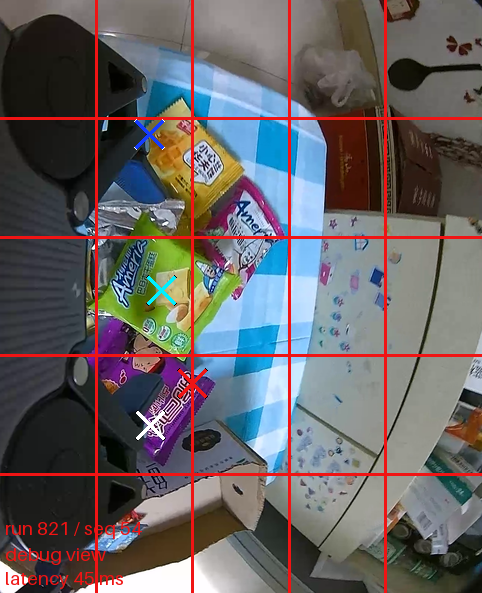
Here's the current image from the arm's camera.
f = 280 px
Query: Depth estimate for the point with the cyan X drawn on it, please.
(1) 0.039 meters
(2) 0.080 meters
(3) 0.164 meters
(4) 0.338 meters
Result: (3)
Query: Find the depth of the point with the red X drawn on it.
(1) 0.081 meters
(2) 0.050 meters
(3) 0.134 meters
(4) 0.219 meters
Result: (4)
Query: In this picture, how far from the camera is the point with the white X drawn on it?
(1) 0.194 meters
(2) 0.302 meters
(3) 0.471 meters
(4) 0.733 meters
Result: (1)
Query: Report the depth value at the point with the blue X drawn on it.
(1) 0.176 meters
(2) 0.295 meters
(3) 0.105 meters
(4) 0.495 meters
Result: (1)
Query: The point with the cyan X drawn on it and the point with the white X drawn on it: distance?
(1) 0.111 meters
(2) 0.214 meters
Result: (1)
